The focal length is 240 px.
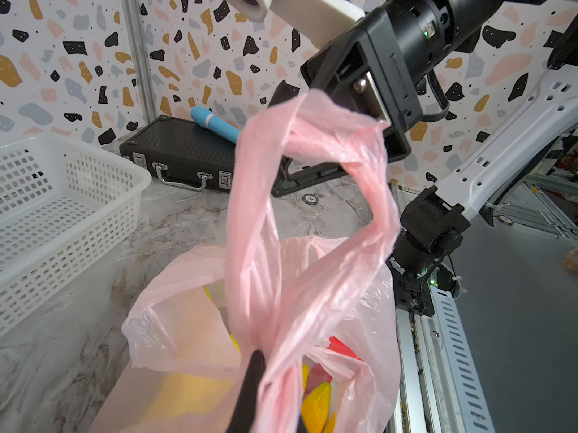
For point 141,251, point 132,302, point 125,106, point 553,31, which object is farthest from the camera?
point 125,106

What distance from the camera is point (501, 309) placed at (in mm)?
475

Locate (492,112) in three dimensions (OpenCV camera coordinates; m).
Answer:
(0.479, -0.230, 0.630)

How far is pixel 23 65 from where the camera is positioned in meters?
0.425

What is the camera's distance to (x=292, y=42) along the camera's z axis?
0.612m

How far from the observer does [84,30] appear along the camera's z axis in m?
0.518

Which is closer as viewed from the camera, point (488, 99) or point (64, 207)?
point (64, 207)

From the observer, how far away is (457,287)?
494 millimetres

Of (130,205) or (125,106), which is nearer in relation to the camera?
(130,205)

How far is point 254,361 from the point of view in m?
0.083

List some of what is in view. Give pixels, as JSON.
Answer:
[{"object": "bag handle", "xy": [252, 224]}]

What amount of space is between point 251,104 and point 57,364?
668 millimetres

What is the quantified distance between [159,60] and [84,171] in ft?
1.391

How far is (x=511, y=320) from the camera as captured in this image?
0.458 m

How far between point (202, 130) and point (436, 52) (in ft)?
1.892

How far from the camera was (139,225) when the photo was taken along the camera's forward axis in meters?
0.436

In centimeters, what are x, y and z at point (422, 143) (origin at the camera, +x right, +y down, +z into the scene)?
(35.4, -18.1, 69.1)

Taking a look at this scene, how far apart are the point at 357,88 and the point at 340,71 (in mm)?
12
